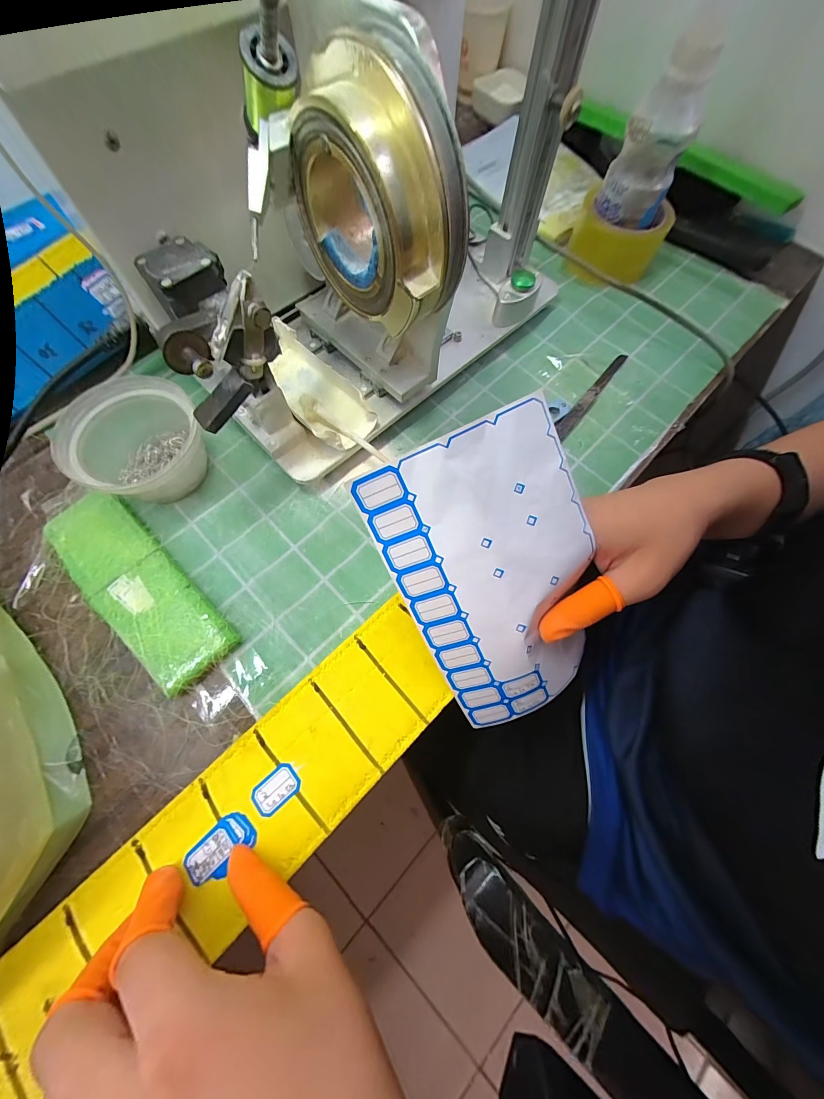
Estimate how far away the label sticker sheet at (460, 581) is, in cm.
21.9
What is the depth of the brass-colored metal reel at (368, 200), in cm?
20.0
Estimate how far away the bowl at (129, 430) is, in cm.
28.9
